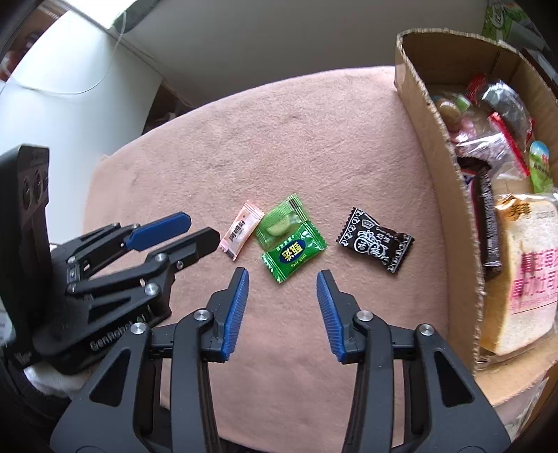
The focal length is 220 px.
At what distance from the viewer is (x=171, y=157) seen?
0.236m

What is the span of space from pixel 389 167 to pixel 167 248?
16.5cm

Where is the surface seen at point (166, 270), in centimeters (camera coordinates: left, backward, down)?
(6.2, -10.5, 2.7)

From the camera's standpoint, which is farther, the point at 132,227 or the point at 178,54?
the point at 178,54

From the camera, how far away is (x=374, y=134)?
15.3 cm

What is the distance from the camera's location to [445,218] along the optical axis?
112 millimetres

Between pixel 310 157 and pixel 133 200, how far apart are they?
25.0 cm

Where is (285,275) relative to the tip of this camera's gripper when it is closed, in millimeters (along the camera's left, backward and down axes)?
(-4, -30, 5)

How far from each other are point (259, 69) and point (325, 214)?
67.9 centimetres

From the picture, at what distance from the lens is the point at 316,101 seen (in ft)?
0.579

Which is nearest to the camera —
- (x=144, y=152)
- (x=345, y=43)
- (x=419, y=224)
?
(x=419, y=224)

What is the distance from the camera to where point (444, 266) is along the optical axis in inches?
4.67

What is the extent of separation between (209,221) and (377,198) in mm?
149

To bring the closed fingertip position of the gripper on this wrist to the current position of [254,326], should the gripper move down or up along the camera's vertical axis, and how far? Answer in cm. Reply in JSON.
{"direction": "down", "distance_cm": 5.2}

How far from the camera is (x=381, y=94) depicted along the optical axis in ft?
0.506

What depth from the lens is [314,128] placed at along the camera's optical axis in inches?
6.81

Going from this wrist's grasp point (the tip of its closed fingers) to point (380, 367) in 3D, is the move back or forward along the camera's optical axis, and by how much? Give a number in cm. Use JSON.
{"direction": "back", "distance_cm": 8.1}

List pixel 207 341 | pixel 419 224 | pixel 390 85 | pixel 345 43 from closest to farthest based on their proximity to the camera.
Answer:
1. pixel 207 341
2. pixel 419 224
3. pixel 390 85
4. pixel 345 43

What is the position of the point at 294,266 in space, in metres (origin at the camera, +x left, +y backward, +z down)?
(-0.011, -0.157, 0.034)

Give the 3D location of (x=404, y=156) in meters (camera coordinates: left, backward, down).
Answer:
(-0.097, -0.141, -0.050)

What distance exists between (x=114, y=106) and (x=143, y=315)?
63.1cm

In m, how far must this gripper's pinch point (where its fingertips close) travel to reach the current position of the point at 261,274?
0.043

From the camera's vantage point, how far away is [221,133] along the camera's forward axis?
0.691 ft

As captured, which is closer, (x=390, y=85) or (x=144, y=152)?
(x=390, y=85)

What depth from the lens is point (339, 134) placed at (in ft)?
0.539

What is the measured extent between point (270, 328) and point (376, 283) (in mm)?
90

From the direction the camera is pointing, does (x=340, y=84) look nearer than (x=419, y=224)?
No
